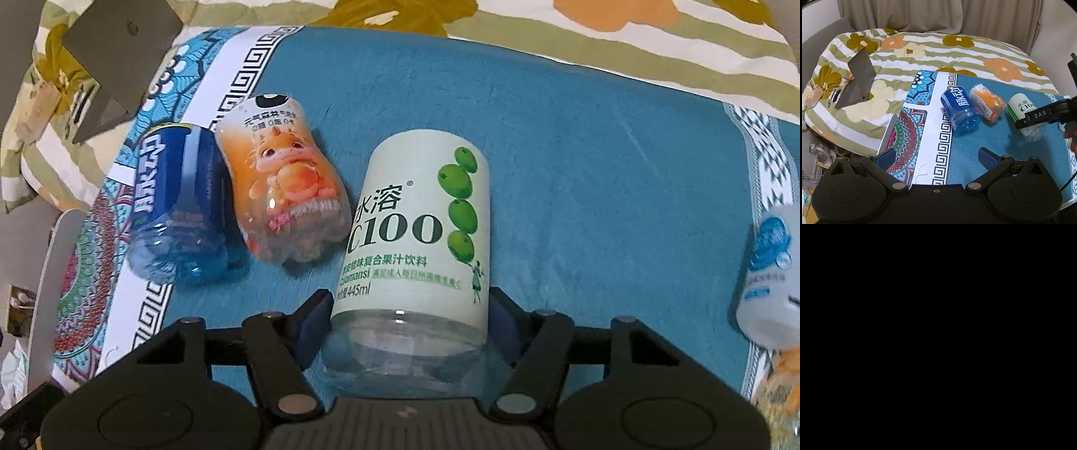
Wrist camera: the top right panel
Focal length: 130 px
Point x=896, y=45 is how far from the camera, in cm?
About 91.4 cm.
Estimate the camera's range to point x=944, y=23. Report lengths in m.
About 1.029 m.
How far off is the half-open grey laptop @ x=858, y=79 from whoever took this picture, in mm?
About 498 mm.
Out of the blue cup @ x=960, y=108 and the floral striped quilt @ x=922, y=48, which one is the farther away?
The floral striped quilt.
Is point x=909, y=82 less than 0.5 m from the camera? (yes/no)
No.
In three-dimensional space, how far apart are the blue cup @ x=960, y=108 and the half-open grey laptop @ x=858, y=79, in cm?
About 51.0 cm.
